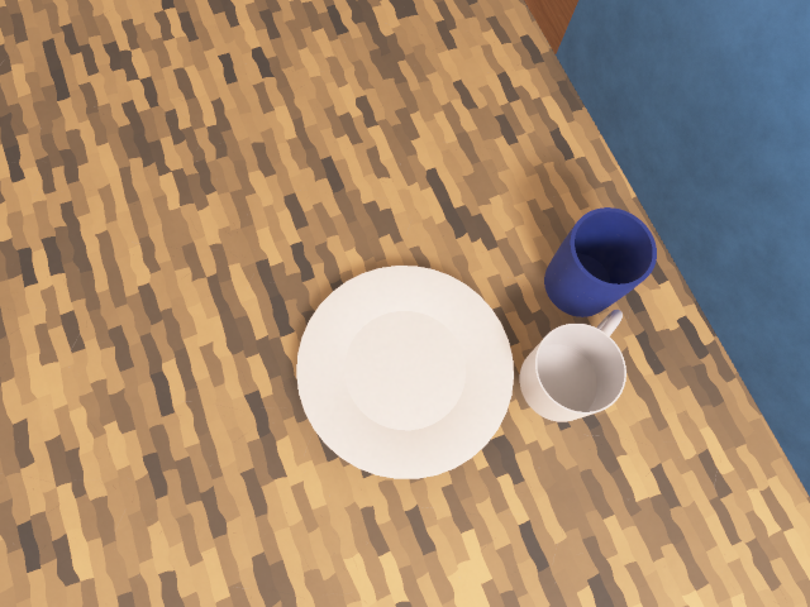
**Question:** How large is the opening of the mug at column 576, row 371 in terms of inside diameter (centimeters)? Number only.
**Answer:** 8

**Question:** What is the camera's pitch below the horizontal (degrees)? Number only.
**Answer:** 71

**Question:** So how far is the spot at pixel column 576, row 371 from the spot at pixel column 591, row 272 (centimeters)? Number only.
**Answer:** 10

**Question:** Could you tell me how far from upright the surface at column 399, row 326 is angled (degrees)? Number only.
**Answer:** 90

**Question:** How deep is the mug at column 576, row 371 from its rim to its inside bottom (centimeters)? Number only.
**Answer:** 6

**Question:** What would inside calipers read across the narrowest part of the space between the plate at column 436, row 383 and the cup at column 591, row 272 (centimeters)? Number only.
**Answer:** 6

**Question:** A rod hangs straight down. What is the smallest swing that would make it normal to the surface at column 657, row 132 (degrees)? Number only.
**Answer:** 90

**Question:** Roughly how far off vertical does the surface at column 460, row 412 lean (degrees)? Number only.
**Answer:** 69

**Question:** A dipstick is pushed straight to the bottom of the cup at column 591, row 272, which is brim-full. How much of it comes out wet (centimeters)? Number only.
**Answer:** 9

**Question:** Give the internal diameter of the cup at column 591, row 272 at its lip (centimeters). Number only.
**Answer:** 7

